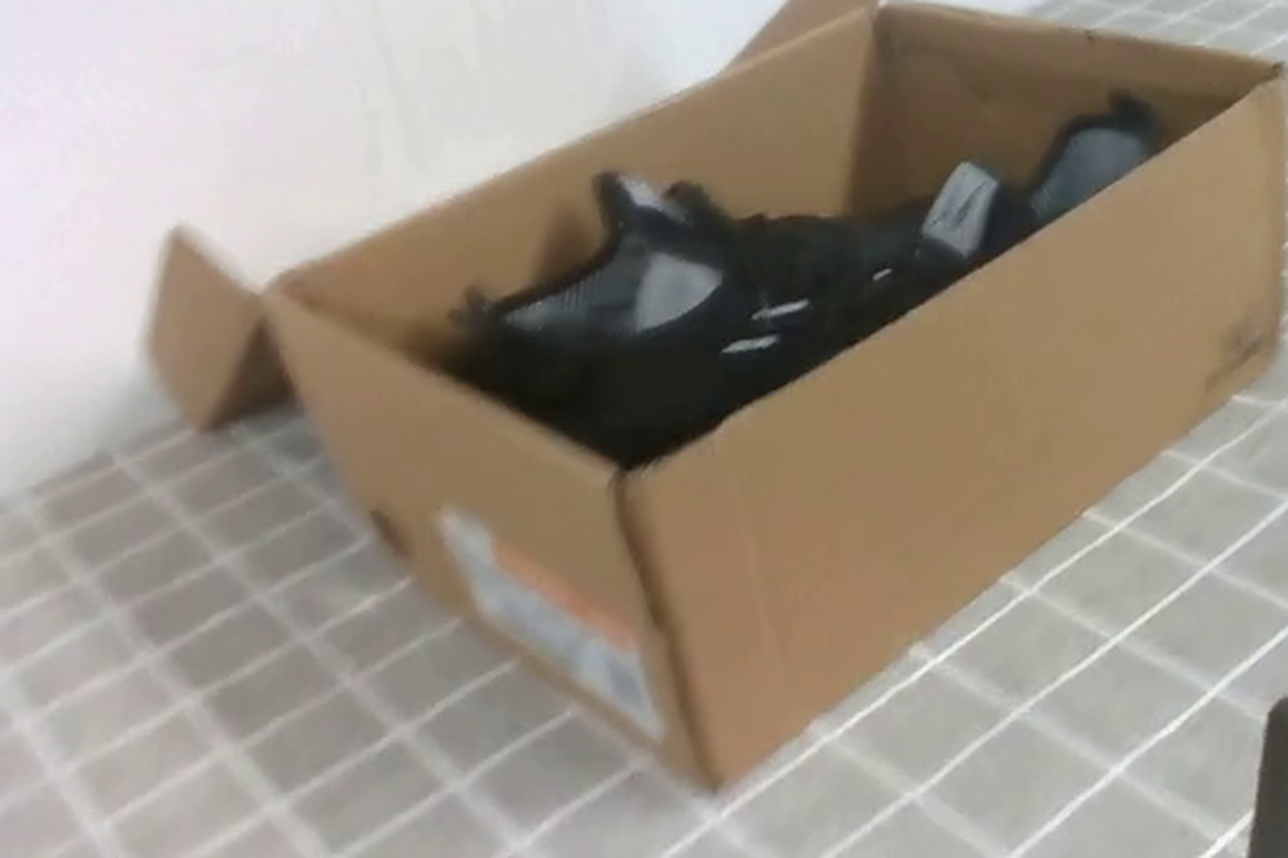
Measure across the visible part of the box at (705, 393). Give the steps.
Physical span: about 36.6 cm
Edge pixels: (384, 537), (1287, 134)
Apparent span = sqrt((1287 - 384)^2 + (537 - 134)^2) = 989 px
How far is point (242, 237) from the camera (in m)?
0.72
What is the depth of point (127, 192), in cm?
68.2
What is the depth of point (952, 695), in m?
0.49
